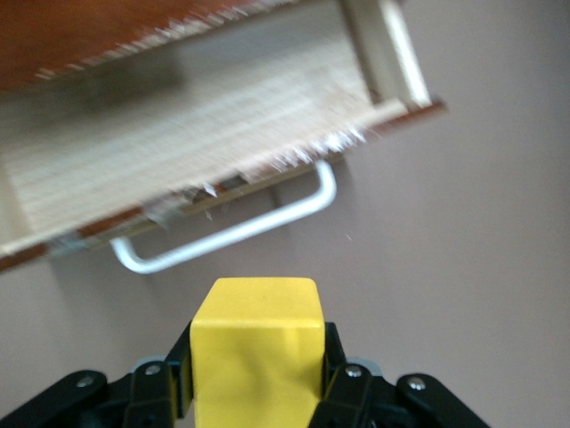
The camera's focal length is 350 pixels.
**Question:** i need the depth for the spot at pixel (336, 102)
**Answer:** 28.8 centimeters

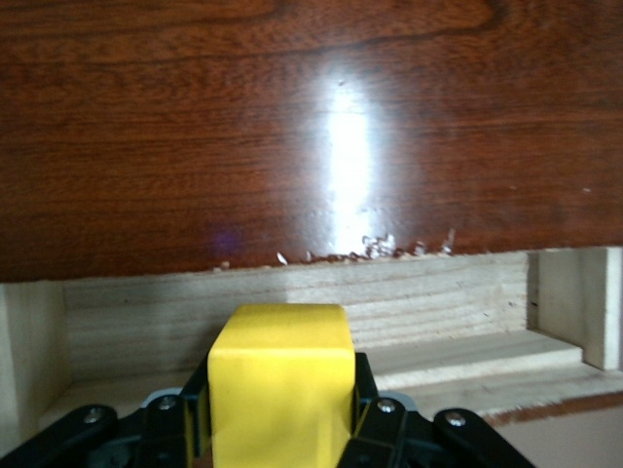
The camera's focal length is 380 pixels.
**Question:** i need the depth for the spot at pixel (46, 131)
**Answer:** 13.1 centimeters

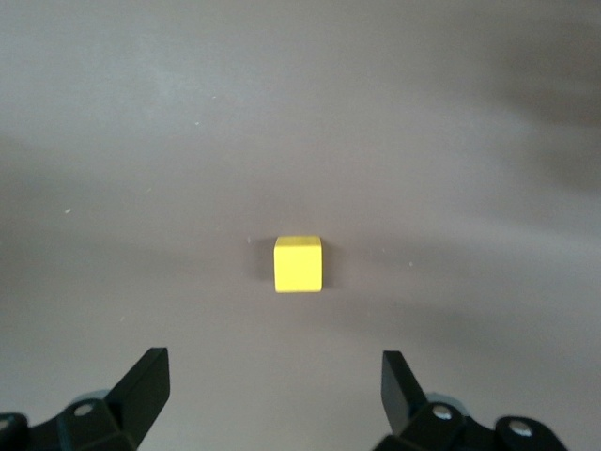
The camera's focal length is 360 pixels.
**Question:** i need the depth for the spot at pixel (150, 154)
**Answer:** 40.9 centimeters

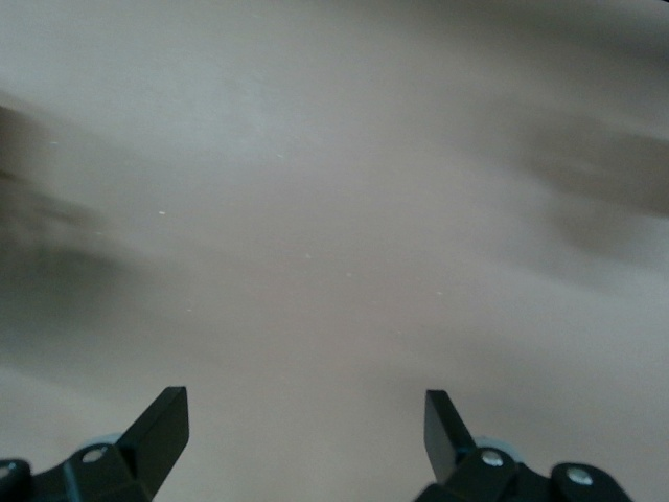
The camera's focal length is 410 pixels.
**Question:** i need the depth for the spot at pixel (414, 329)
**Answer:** 57.5 centimeters

